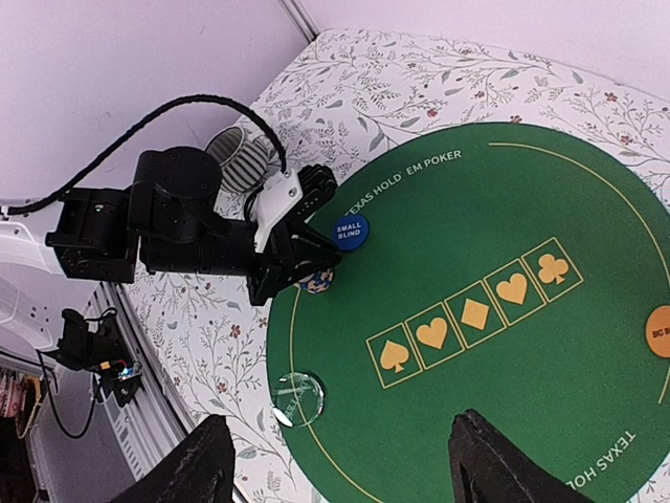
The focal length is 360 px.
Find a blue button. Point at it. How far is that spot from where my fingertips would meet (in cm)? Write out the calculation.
Where the fingertips would meet: pixel (341, 431), depth ≈ 9.3 cm
Blue button: pixel (352, 230), depth ≈ 42.6 cm
Ahead = object depth - fingertip depth = 42.6 - 9.3 = 33.3 cm
Right of the fingertips ≈ 1.7 cm
Down from the fingertips ≈ -7.5 cm
Total distance = √(ahead² + right² + down²) = √(33.3² + 1.7² + (-7.5)²) = 34.2 cm
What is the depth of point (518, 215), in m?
0.343
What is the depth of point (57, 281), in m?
0.608
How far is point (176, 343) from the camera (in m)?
0.489
